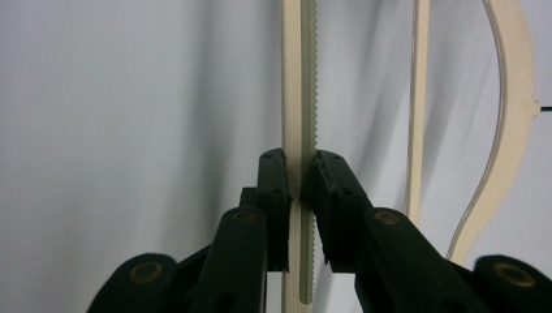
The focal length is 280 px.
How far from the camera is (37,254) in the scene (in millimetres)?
119

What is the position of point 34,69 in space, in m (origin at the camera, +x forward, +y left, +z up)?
(0.108, 0.092, 0.033)

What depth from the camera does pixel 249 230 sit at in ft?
0.205

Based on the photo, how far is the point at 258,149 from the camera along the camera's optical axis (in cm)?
14.8

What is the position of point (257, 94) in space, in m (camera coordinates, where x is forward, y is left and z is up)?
(0.143, 0.009, 0.031)

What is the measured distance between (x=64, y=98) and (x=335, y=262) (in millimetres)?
119

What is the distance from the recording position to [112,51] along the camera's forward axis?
0.116 meters

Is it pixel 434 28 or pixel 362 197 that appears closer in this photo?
pixel 362 197

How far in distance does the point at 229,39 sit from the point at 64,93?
7.3 cm

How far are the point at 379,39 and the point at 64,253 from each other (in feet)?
0.634

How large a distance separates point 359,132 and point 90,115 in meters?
0.139

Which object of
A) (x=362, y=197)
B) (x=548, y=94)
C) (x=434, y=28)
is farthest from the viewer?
(x=548, y=94)

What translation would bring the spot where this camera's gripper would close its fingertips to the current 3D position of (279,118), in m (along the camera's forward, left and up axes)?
(0.037, 0.007, 0.027)

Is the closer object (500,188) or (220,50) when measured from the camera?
(500,188)

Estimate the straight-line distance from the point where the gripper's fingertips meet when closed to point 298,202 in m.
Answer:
0.025

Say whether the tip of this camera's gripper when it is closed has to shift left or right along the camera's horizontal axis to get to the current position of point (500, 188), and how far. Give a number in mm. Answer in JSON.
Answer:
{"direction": "right", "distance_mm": 67}

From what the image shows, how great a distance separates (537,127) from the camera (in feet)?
0.780

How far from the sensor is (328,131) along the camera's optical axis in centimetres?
16.2

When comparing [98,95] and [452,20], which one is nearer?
[98,95]

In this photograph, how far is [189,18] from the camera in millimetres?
125

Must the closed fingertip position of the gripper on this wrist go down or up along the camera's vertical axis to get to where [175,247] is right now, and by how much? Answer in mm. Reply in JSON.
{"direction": "down", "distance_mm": 39}

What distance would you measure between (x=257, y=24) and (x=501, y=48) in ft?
0.322

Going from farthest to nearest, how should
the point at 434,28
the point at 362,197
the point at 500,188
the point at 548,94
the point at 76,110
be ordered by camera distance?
the point at 548,94, the point at 434,28, the point at 76,110, the point at 500,188, the point at 362,197

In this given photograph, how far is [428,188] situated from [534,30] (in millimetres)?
145

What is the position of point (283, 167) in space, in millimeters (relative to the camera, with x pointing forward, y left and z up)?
(82, -2, -3)

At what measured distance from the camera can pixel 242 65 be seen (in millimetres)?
137

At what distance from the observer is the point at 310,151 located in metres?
0.086
